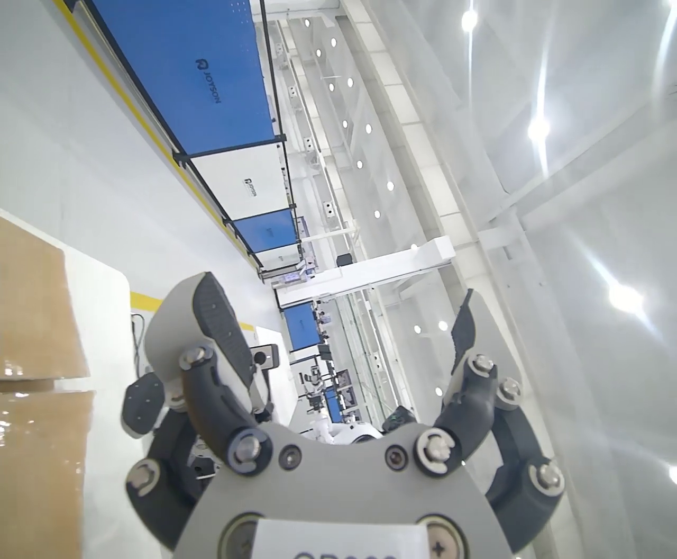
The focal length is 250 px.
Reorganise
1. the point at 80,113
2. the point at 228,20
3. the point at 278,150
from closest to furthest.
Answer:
the point at 80,113
the point at 228,20
the point at 278,150

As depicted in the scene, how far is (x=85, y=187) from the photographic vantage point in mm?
1248

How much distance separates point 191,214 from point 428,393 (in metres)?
9.631

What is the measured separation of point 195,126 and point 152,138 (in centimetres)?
39.6

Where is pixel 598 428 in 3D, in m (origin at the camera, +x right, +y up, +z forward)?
(6.171, -3.608, 5.530)

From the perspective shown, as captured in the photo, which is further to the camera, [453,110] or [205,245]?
[453,110]

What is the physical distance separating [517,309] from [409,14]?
31.018 feet

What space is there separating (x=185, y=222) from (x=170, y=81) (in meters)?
1.188

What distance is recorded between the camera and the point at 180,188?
8.343 feet

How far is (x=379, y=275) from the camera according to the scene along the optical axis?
7.776 metres

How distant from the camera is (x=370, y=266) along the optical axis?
7.808m

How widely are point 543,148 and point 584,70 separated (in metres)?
1.630

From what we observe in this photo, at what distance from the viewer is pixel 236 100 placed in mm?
2194

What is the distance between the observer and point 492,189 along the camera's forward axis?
7089mm

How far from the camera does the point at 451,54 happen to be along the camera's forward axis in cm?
679.9

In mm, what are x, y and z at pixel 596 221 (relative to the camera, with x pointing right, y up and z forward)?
(5201, 1219, 4888)

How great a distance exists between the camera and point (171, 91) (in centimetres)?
194.7

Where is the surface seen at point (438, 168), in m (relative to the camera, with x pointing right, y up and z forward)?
(2.998, 3.595, 8.044)

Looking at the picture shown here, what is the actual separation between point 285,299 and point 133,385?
7.338 meters

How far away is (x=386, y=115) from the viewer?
8.803 m

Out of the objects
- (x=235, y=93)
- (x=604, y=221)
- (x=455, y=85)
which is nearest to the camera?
(x=235, y=93)

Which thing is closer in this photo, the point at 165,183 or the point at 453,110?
the point at 165,183

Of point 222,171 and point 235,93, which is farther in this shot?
point 222,171
